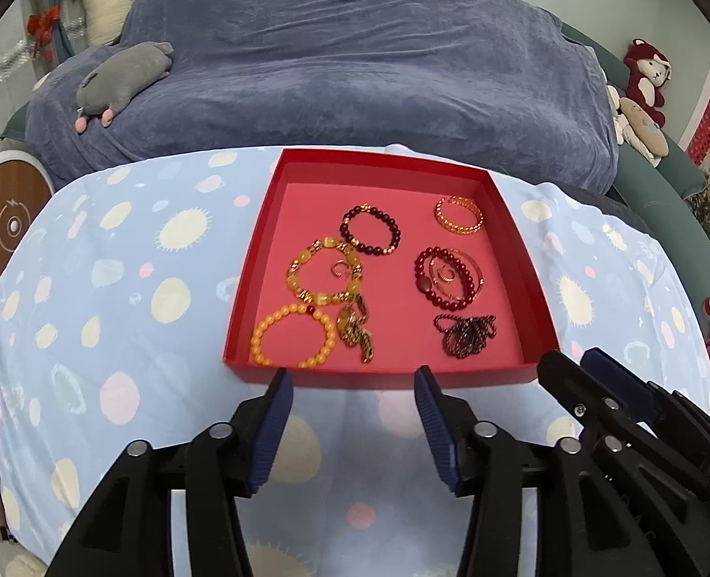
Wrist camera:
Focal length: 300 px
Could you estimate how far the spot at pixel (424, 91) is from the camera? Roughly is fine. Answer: Around 723 millimeters.
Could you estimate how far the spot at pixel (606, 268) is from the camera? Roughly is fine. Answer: Around 319 millimeters.
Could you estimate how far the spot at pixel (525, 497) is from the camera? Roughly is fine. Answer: Around 165 millimeters.
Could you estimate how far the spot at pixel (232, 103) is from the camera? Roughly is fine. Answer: Around 662 millimeters.
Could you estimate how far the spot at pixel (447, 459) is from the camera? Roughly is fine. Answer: Around 71 millimeters.
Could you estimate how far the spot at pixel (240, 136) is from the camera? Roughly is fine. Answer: Around 713 millimeters.
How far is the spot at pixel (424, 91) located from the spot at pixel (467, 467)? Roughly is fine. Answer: ~926 millimeters
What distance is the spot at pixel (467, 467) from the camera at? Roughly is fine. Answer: 64 millimeters.
